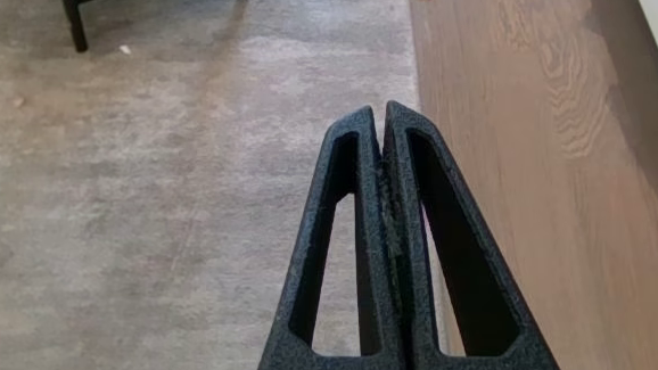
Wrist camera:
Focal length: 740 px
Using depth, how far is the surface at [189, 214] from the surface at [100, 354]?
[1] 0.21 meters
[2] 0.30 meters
2
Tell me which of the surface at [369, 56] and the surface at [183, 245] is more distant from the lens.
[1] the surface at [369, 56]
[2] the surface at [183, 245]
1
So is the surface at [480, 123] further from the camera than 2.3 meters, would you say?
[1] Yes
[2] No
2
